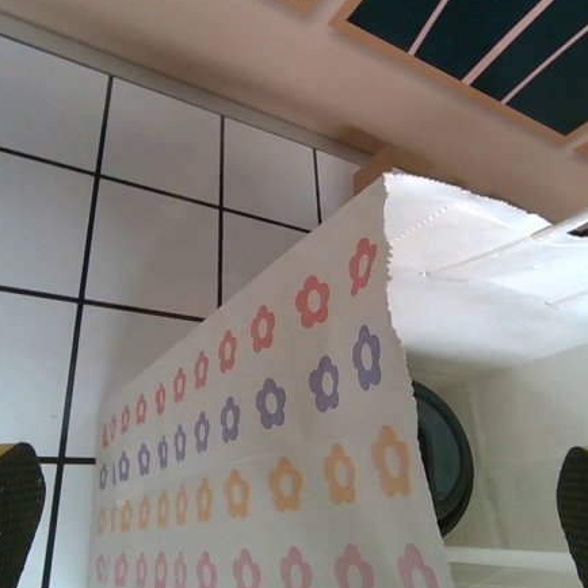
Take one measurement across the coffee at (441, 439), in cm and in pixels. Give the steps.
True size ≈ 6.4 cm
Edges: (430, 391), (461, 516)
Apparent size = √((461 - 430)² + (516 - 391)²) = 129 px
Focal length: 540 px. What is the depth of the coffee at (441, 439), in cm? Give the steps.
Distance from the camera = focal length × true size / apparent size = 540 × 6.4 / 129 = 26.8 cm
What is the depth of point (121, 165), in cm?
40.7
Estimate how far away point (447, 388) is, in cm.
35.9
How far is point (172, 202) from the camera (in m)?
0.419
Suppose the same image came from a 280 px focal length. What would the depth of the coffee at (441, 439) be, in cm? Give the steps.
Distance from the camera = focal length × true size / apparent size = 280 × 6.4 / 129 = 13.9 cm
